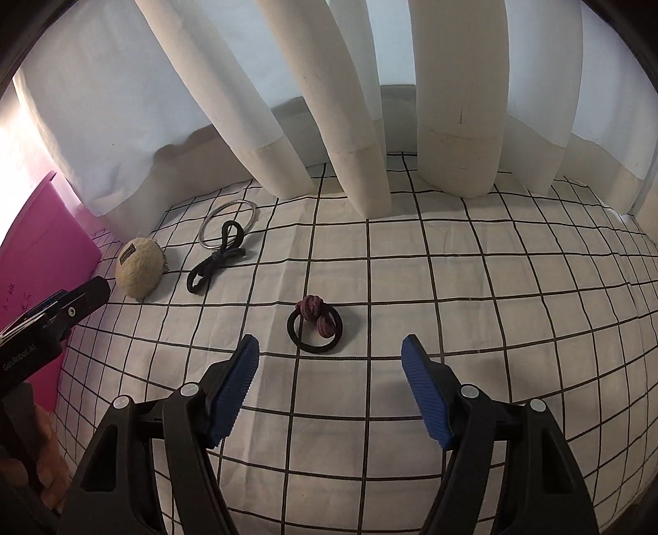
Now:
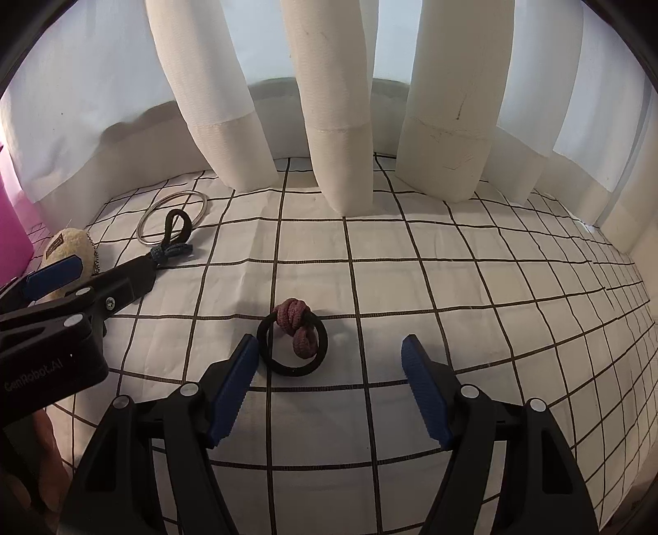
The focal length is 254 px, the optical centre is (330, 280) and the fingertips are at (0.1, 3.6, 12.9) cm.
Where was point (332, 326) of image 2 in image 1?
[348, 312]
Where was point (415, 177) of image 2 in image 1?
[433, 177]
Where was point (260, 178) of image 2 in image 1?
[297, 189]
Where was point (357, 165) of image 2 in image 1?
[370, 178]
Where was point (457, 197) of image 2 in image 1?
[474, 193]
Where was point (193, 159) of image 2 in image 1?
[240, 171]
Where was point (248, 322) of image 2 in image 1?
[287, 308]
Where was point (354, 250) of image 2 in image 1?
[372, 249]
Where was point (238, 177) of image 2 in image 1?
[279, 189]
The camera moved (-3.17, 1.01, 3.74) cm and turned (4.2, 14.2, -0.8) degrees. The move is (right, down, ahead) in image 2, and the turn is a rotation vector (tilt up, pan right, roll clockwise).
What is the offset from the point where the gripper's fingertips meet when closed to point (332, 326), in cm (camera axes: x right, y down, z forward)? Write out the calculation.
Same point in image 1: (348, 312)
Lens distortion: small
With the camera's turn undone = (348, 312) rotated by (-4.2, -14.2, 0.8) degrees = (284, 332)
Disparity in x = 284 - 332 = -48 px
Pixels from centre = 284 - 330 = -46 px
Depth = (focal length · move right - pixels from centre · move ahead) / disparity = (254 · (-3.17) - (-46) · 3.74) / (-48) = (-805.18 - (-172.04)) / (-48) = -633.14 / (-48) = 13.2 cm
Right of the camera = (x - centre x) · depth / focal length = (332 - 330) · 13.2 / 254 = 0.1 cm
Down from the camera = (y - centre y) · depth / focal length = (326 - 280) · 13.2 / 254 = 2.4 cm
Offset = (right, down, depth) - fingertips = (0.1, 2.4, 13.2) - (0.1, 3.6, 12.9) = (0.0, -1.2, 0.3) cm
Would closing now pinch that exact spot? maybe
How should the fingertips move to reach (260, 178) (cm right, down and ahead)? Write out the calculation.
Same point in image 1: (297, 189)
Lens distortion: too large to triangulate
Depth ≈ 19.7 cm
Right of the camera ≈ -5.9 cm
Down from the camera ≈ -8.6 cm
Offset = (right, down, depth) - fingertips = (-5.9, -8.6, 19.7) - (0.1, 3.6, 12.9) = (-6.0, -12.2, 6.8) cm
Would closing now pinch that exact spot? no
